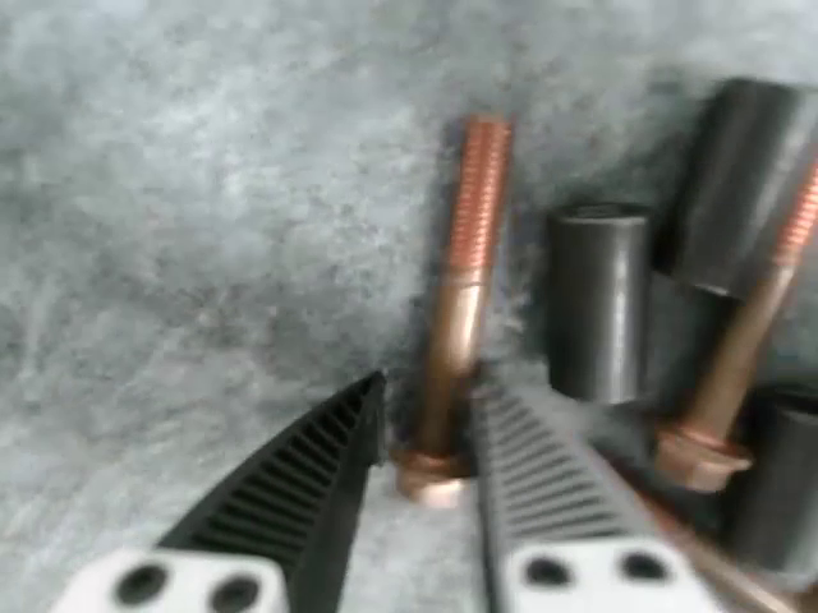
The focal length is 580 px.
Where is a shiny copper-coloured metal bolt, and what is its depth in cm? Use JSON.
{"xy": [430, 466], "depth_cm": 12.7}
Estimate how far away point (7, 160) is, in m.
0.112
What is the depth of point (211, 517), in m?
0.088
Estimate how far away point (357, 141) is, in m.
0.111
